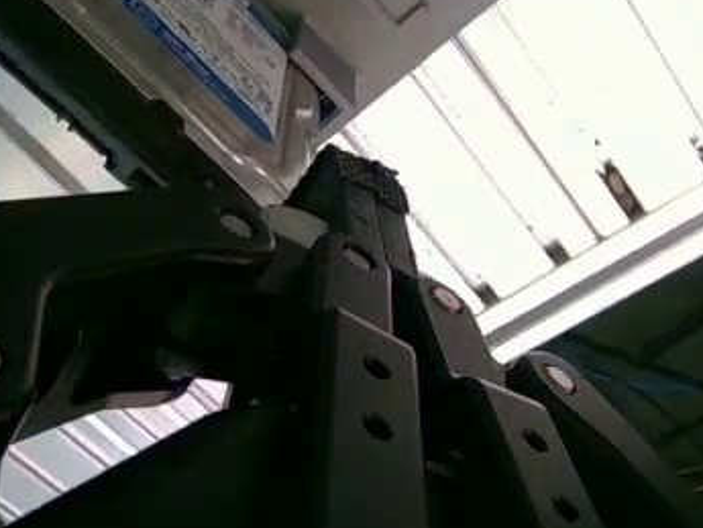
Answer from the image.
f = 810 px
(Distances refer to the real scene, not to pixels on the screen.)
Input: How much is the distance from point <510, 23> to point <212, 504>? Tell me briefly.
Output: Best guess: 29.6cm.
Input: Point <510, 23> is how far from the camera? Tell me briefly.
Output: Roughly 33.6cm from the viewpoint.
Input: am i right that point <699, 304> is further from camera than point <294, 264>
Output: yes
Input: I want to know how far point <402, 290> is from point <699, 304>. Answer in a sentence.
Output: It's about 139.1cm.
